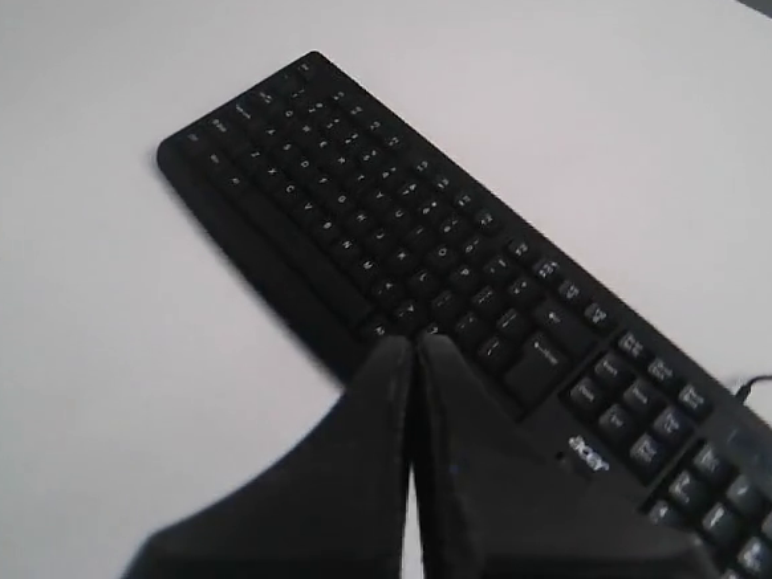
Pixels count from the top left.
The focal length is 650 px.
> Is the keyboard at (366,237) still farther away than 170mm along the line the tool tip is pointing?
Yep
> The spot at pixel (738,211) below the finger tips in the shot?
Nope
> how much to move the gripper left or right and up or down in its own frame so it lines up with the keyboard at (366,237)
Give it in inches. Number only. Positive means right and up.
[-0.8, -2.6]
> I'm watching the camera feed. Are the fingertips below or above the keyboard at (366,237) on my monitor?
Below
